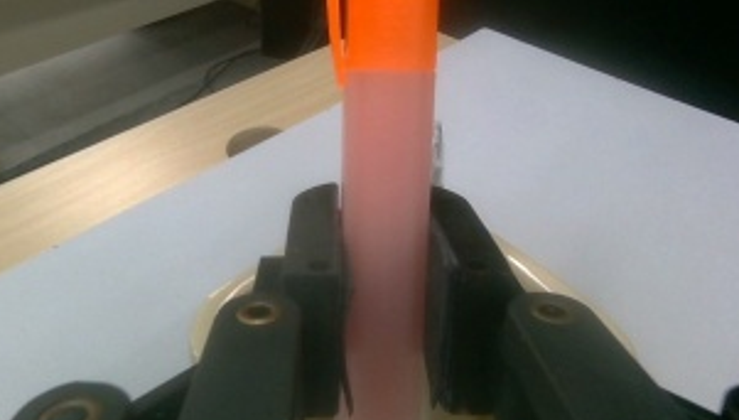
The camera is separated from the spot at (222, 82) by 1.70 m.
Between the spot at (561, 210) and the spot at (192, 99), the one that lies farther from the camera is the spot at (192, 99).
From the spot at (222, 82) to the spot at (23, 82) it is 0.64 m.
